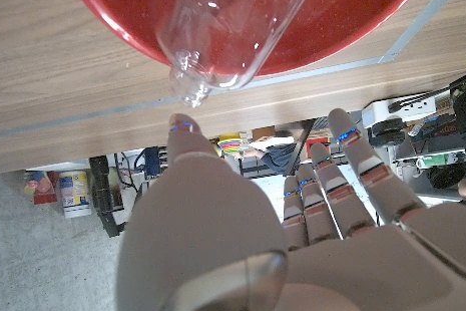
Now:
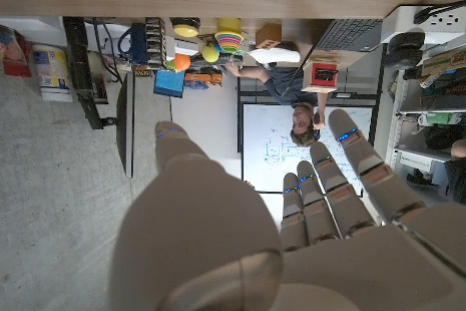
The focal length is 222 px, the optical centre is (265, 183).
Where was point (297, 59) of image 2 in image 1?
[291, 141]
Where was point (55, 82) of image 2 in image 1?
[77, 200]
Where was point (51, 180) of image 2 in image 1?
[68, 295]
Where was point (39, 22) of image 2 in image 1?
[68, 163]
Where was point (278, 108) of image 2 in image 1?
[280, 178]
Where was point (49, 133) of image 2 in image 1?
[69, 248]
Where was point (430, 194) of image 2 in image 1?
hidden
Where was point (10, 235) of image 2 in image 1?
out of view
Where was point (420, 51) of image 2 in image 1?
[402, 132]
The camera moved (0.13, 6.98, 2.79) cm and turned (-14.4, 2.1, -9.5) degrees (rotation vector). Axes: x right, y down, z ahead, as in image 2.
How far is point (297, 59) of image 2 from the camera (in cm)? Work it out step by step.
Match in image 1: (291, 141)
Lens distortion: small, but non-square pixels can throw off triangulation
Depth ≈ 98.0 cm
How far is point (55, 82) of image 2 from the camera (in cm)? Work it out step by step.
Match in image 1: (77, 200)
Lens distortion: small, but non-square pixels can throw off triangulation
Depth ≈ 99.4 cm
